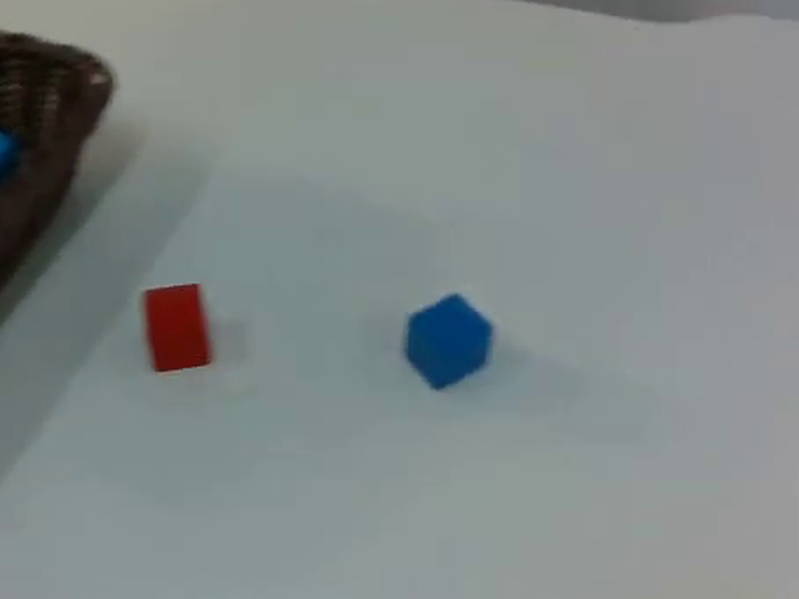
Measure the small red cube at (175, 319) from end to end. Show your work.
Actual span ≈ 4.1 cm
Edge pixels: (171, 285), (182, 369)
Span in the image = √((182 - 171)² + (369 - 285)²) = 85 px
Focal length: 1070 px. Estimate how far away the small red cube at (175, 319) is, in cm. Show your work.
Depth = focal length × actual span / span in the image = 1070 × 4.1 / 85 = 51.6 cm
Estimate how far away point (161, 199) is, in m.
0.61
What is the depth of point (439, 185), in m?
0.60
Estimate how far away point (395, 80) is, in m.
0.67
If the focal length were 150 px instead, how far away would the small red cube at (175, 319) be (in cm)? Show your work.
Depth = focal length × actual span / span in the image = 150 × 4.1 / 85 = 7.2 cm
